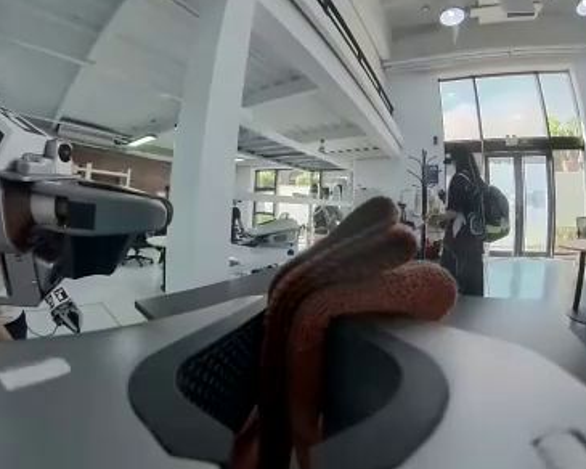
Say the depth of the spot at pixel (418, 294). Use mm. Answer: It's about 86 mm away.
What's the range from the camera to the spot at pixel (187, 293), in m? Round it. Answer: The camera is 0.85 m from the spot at pixel (187, 293).
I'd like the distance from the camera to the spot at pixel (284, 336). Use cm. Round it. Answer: Depth: 10 cm.
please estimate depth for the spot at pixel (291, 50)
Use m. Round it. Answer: Maybe 1.72 m.
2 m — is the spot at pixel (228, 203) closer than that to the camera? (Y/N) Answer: Y
